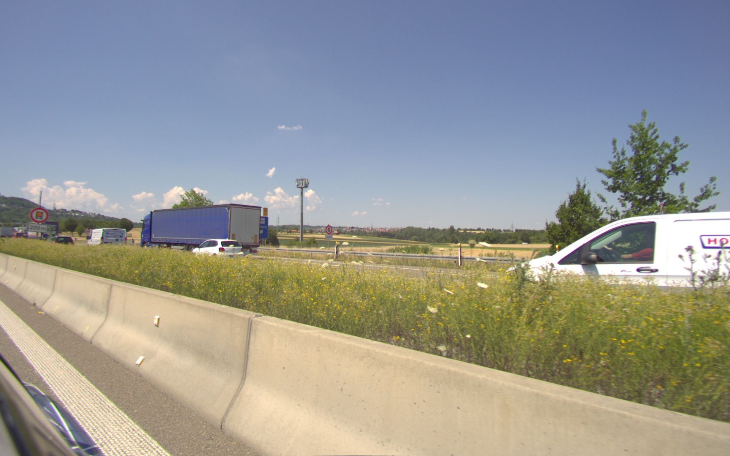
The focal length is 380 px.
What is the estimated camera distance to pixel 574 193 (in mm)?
22067

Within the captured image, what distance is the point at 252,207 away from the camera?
26.4 m

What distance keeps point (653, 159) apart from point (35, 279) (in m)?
24.9

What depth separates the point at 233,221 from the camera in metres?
26.0

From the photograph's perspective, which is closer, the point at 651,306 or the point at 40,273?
the point at 651,306

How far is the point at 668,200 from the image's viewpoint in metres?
19.6

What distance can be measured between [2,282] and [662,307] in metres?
15.5

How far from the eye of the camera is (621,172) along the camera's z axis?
65.8 feet

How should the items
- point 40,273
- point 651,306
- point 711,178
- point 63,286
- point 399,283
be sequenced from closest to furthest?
point 651,306, point 63,286, point 40,273, point 399,283, point 711,178

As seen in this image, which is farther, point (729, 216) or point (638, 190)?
point (638, 190)

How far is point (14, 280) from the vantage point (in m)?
10.4

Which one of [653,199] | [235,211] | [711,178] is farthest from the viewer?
[235,211]

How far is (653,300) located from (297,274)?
15.2 meters

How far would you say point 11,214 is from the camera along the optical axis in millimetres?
17632

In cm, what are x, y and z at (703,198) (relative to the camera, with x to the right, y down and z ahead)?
(1615, -129, 1782)

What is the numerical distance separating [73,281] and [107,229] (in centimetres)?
3020

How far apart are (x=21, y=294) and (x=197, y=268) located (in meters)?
5.65

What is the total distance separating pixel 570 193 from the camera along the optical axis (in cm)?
2177

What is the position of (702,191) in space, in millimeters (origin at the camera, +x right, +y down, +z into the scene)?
(16053, -1585, 17732)

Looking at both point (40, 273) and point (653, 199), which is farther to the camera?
point (653, 199)

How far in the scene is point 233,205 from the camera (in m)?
25.9

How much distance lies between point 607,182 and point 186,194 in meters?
51.2

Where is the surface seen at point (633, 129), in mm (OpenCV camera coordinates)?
(14040, -4845, 19381)
